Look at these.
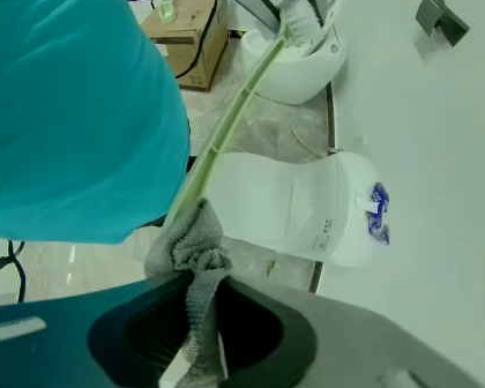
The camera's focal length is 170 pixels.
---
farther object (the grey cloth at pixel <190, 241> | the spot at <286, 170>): The spot at <286, 170>.
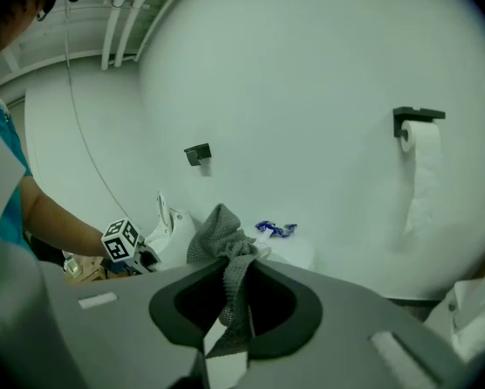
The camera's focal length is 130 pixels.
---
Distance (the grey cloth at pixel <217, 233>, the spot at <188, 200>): 134 cm.
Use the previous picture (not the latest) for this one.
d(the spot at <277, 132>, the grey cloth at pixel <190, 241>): 124 cm.
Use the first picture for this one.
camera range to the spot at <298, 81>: 107 cm.
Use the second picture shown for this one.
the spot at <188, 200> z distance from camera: 134 cm.
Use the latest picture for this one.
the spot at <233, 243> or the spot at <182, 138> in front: The spot at <233, 243>.
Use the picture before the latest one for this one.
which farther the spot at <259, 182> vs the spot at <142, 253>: The spot at <142, 253>.
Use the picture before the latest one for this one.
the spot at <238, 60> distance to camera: 126 cm.
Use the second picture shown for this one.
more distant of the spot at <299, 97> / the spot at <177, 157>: The spot at <177, 157>.
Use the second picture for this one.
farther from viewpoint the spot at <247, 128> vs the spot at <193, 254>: The spot at <247, 128>.
